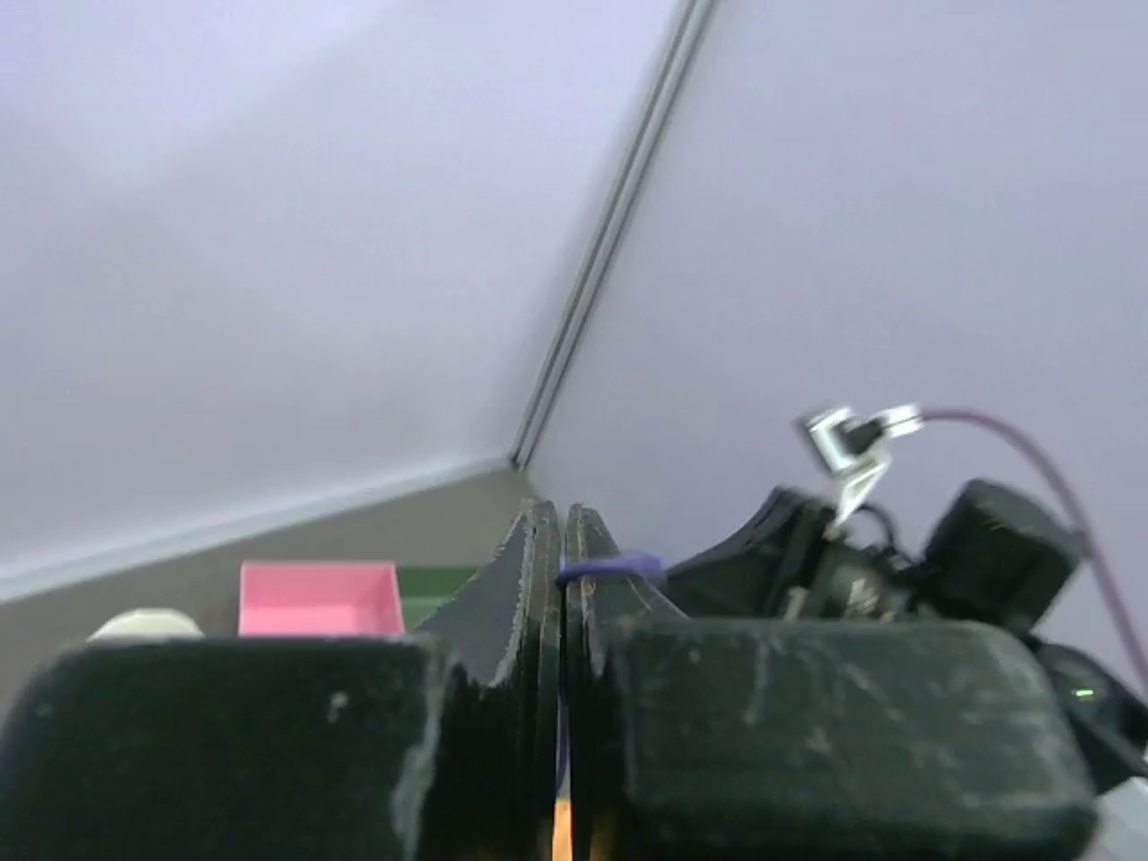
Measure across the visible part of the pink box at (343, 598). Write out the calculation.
Actual size ≈ 15.9 cm
Edges: (241, 598), (399, 598)
Size in pixels = 399 - 241 = 158 px
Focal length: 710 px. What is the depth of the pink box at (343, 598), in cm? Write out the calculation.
Distance = focal length * actual size / size in pixels = 710 * 15.9 / 158 = 71.4 cm
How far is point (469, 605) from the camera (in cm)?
8.9
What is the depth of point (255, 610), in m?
0.723
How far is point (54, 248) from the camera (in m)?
0.535
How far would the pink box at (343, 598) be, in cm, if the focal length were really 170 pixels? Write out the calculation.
Distance = focal length * actual size / size in pixels = 170 * 15.9 / 158 = 17.1 cm
